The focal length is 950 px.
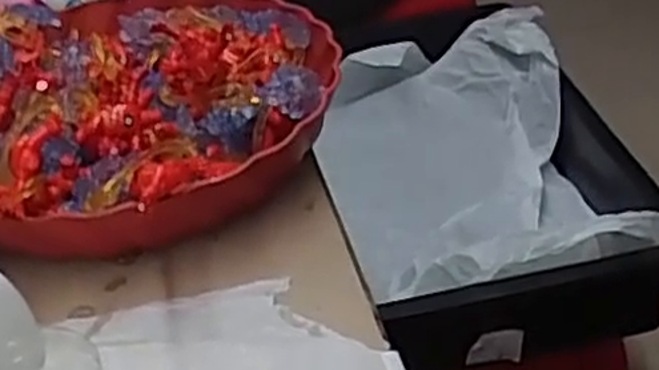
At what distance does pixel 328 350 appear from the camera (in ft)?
1.37

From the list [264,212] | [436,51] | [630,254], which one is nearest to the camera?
[264,212]

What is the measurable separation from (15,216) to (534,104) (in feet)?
1.83

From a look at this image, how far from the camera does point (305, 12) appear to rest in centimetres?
58.3

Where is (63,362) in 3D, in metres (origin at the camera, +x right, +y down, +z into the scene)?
(-0.115, 0.076, 0.429)

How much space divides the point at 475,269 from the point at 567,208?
22.6cm

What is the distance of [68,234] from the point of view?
1.476 feet

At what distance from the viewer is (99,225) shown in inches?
17.58

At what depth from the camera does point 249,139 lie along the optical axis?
0.54 meters

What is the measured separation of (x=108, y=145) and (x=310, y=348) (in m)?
0.15

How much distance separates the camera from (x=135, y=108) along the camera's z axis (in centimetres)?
49.1

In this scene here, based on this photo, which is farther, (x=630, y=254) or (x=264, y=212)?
(x=630, y=254)

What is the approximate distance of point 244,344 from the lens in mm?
428

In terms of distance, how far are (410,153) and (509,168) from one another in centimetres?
10.9

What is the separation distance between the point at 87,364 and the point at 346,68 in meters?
0.60

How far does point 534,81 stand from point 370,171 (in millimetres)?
180

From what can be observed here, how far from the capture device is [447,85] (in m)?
0.98

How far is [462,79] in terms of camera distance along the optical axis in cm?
96.8

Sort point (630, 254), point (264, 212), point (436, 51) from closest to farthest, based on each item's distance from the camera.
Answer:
point (264, 212) → point (630, 254) → point (436, 51)

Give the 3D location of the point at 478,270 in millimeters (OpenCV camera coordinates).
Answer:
(103, 58, 651)

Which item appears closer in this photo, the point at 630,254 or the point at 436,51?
the point at 630,254

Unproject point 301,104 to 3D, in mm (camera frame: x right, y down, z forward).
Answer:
(-15, -44, 515)
